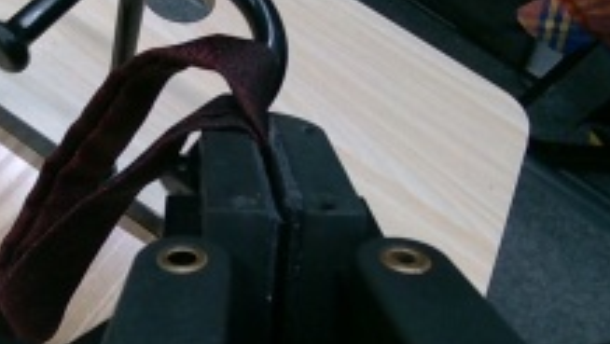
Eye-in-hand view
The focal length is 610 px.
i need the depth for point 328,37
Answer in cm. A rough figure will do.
42

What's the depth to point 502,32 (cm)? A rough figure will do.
147

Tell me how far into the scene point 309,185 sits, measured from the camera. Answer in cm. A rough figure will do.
9

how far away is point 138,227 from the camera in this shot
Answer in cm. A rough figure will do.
30

